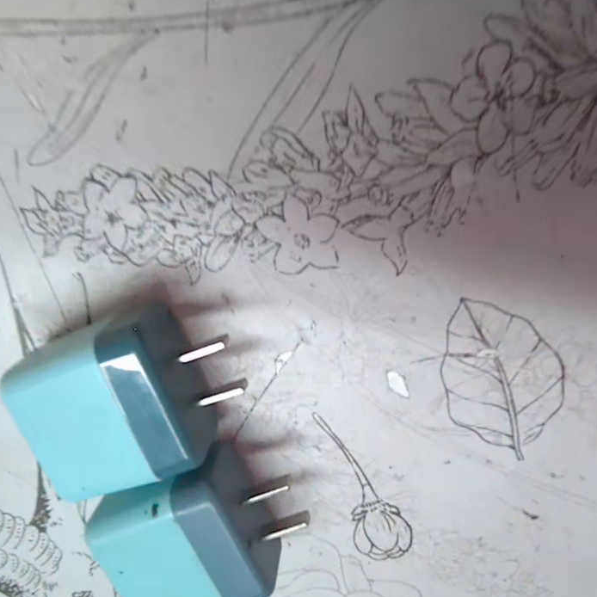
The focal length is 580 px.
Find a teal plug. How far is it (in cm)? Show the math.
Pixel: (181, 538)
Endpoints: (111, 581), (270, 508)
Size in the image = sqrt((270 - 111)**2 + (581 - 508)**2) = 175 px
Actual size ~ 5.1 cm
Depth = focal length * actual size / size in the image = 580 * 5.1 / 175 = 16.9 cm
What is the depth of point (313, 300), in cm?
16.3
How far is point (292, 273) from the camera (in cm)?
16.1
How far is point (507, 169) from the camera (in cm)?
14.6
